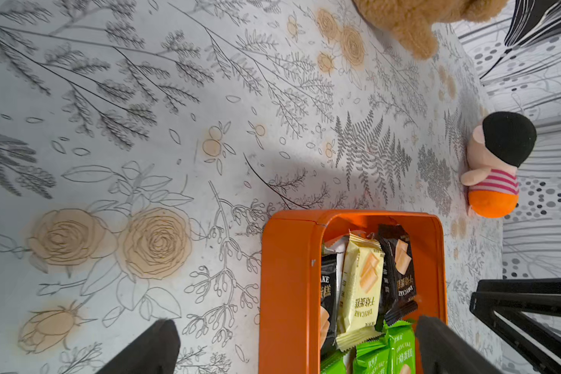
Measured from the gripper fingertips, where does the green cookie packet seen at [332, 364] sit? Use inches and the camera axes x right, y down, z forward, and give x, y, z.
(1.2, 3.1, 4.0)

